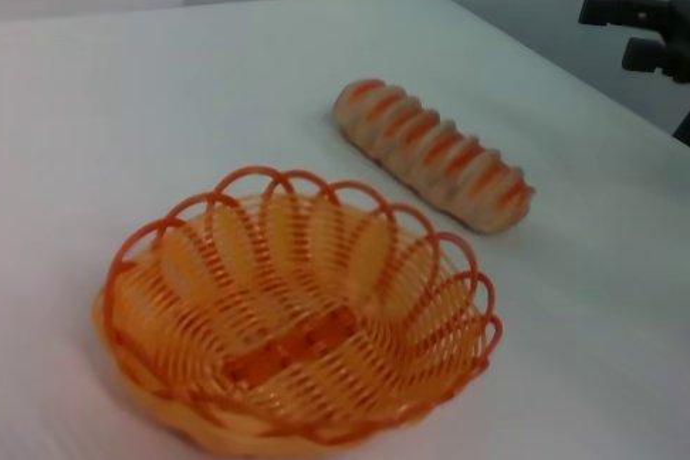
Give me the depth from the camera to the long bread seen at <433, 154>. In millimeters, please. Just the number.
527
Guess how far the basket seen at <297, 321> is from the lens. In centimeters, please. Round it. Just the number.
37
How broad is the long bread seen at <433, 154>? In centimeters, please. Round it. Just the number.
5
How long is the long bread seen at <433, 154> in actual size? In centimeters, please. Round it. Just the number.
14
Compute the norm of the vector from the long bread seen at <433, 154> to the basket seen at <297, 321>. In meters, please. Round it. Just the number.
0.18
